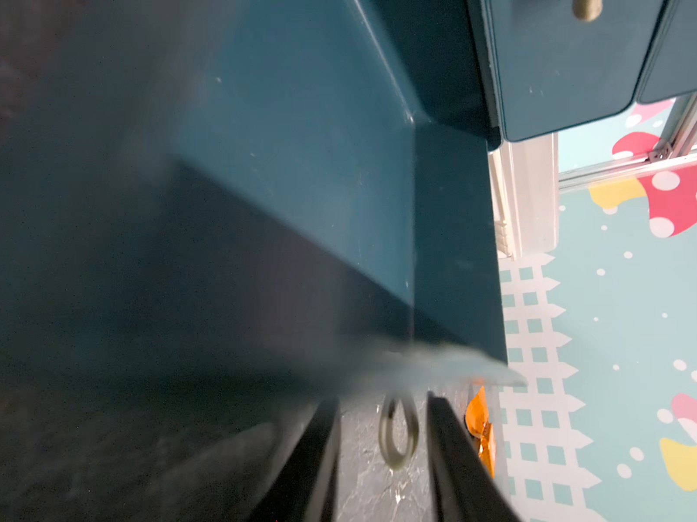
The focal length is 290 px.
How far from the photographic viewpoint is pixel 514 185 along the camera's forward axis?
0.33 meters

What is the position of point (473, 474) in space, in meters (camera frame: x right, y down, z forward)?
(0.028, 0.044, 0.062)

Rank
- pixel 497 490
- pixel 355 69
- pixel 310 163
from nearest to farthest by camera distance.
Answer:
1. pixel 497 490
2. pixel 310 163
3. pixel 355 69

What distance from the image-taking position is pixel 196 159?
0.240 feet

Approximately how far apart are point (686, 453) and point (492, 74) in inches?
27.88

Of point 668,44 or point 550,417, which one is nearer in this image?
point 668,44

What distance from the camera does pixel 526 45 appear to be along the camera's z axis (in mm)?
132

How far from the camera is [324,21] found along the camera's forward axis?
4.92 inches

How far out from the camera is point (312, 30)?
115 millimetres

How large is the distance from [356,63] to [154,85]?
0.370ft

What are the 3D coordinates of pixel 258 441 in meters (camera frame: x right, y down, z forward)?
(-0.025, 0.048, 0.088)

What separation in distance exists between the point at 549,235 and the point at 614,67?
26.9 centimetres

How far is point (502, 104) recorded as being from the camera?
16.4cm

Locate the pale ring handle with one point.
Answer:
[397, 433]

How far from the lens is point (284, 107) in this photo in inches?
3.85

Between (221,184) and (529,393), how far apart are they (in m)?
0.74

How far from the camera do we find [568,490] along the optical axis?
51.8 cm

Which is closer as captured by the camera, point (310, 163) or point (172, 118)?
point (172, 118)
